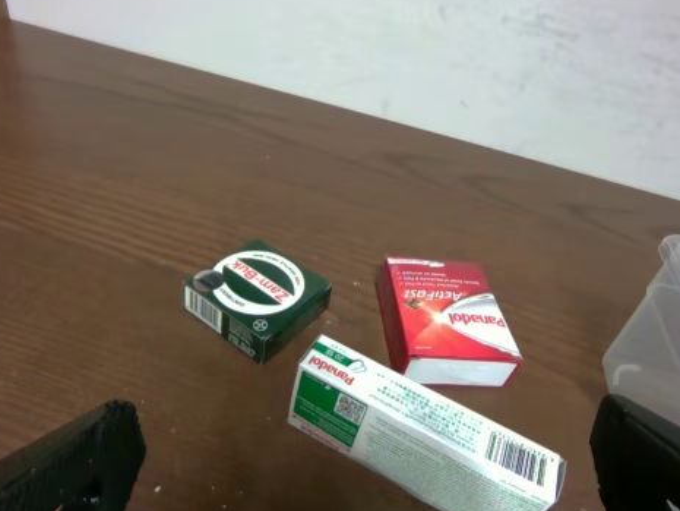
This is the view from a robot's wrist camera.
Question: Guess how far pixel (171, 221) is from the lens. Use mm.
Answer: 365 millimeters

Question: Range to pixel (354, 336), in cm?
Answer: 30.6 centimeters

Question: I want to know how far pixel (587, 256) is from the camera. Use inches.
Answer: 16.8 inches

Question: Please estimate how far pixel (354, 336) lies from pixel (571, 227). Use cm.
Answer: 28.2 centimeters

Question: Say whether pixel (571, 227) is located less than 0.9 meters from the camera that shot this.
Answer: yep

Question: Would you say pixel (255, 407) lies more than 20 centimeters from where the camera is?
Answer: yep

